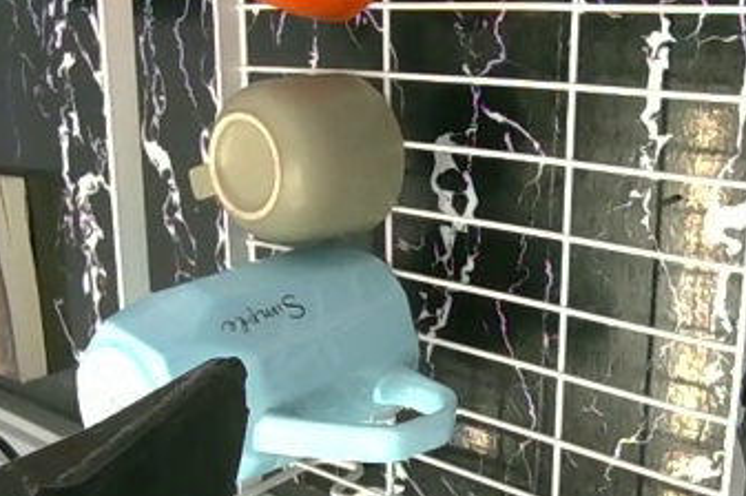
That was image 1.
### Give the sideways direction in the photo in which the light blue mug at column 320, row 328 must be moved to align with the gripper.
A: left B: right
B

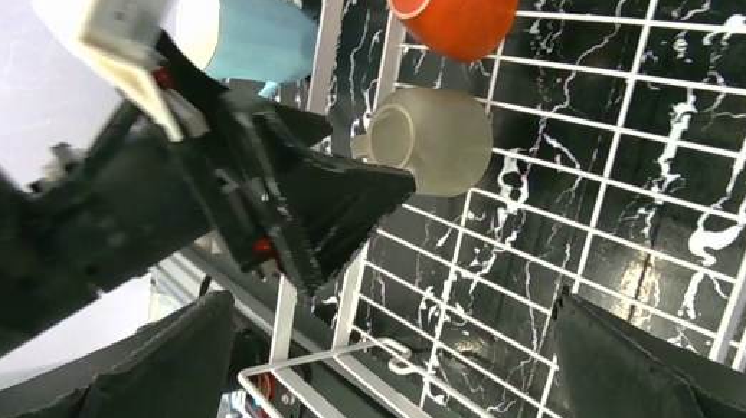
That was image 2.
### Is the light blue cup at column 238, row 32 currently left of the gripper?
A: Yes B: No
A

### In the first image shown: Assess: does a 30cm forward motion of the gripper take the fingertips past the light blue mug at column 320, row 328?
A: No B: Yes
B

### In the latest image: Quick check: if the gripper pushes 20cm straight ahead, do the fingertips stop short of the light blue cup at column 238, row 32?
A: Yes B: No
A

